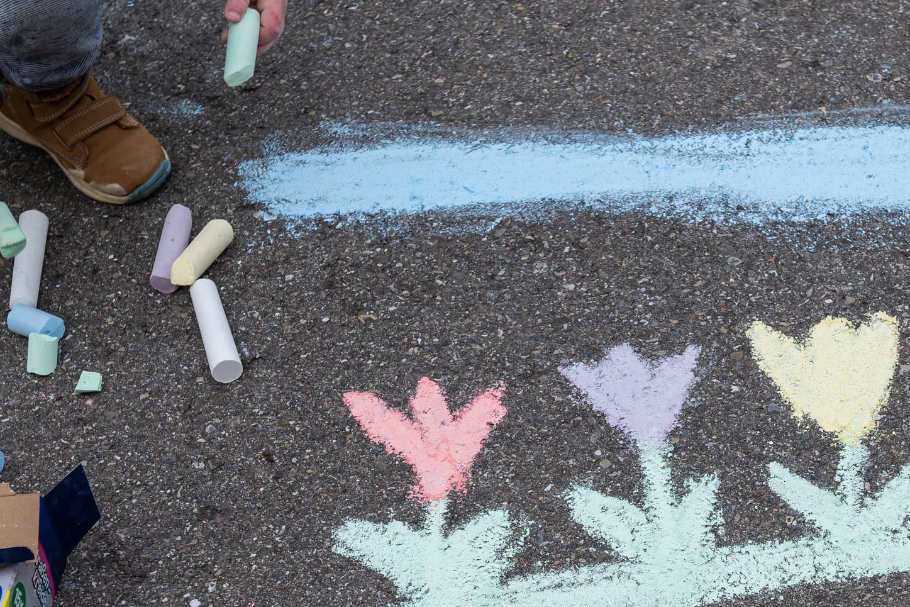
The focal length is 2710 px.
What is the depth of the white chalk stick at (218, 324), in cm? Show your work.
Opposite edges: (197, 279), (231, 382)
Physical span ≈ 7.9 cm
Span in the image = √((231 − 197)² + (382 − 279)²) = 108 px
Depth = focal length × physical span / span in the image = 2710 × 7.9 / 108 = 198.2 cm
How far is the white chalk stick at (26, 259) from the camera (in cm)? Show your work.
Opposite edges: (35, 209), (24, 304)
Physical span ≈ 7.2 cm
Span in the image = √((35 − 24)² + (304 − 209)²) = 96 px
Depth = focal length × physical span / span in the image = 2710 × 7.2 / 96 = 203.2 cm
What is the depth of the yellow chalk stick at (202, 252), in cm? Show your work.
Opposite edges: (228, 222), (172, 284)
Physical span ≈ 6.2 cm
Span in the image = √((228 − 172)² + (284 − 222)²) = 84 px
Depth = focal length × physical span / span in the image = 2710 × 6.2 / 84 = 200.0 cm
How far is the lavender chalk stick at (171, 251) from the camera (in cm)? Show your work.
Opposite edges: (183, 205), (160, 292)
Physical span ≈ 6.8 cm
Span in the image = √((183 − 160)² + (292 − 205)²) = 90 px
Depth = focal length × physical span / span in the image = 2710 × 6.8 / 90 = 204.8 cm
